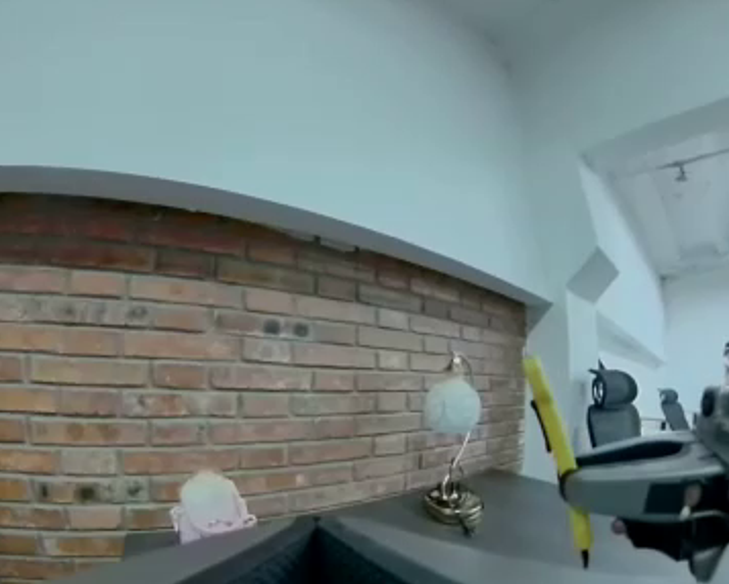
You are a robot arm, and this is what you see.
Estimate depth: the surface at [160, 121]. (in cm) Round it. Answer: 49 cm
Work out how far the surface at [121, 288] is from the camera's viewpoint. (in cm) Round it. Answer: 50 cm
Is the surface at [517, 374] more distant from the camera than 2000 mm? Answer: no
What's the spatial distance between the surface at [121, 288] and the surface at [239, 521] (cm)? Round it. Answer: 49 cm
